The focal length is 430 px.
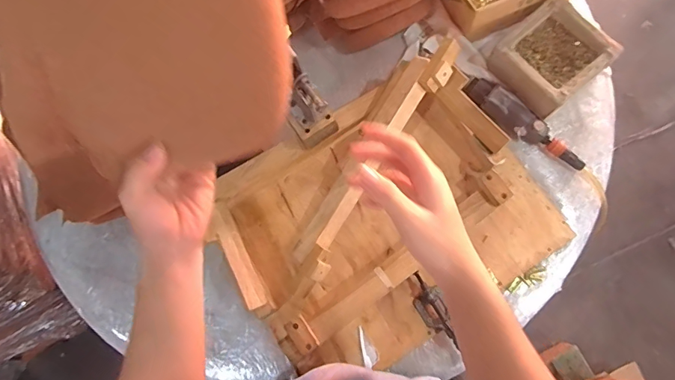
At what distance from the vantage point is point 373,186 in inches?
15.30

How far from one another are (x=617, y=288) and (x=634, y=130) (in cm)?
63.0

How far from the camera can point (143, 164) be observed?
39.0 cm

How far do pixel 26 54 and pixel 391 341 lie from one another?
61.3 cm

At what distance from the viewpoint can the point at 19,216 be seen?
1047 mm

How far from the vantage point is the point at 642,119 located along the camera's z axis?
1.63m

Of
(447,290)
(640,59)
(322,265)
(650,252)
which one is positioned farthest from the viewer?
(640,59)

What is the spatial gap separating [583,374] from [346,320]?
3.165 feet

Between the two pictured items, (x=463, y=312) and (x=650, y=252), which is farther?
(x=650, y=252)

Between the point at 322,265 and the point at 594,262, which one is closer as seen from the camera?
the point at 322,265

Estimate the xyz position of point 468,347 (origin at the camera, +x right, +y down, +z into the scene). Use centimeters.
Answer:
(12.6, 15.2, 40.5)

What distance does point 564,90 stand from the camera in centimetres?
74.2

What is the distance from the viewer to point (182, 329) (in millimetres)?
455

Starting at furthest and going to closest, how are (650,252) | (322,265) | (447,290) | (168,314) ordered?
(650,252) > (322,265) > (168,314) > (447,290)

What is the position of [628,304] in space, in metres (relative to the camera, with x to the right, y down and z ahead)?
(1.017, 0.402, 1.442)

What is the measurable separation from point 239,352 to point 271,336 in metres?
0.06

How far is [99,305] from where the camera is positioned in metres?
0.78

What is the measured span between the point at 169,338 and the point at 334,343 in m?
0.33

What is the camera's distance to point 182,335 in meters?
0.46

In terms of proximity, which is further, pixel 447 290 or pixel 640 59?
pixel 640 59

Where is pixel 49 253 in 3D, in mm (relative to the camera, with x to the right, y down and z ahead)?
(-544, 121, 832)

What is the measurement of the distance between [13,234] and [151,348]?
801mm

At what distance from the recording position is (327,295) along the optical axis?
0.74 m
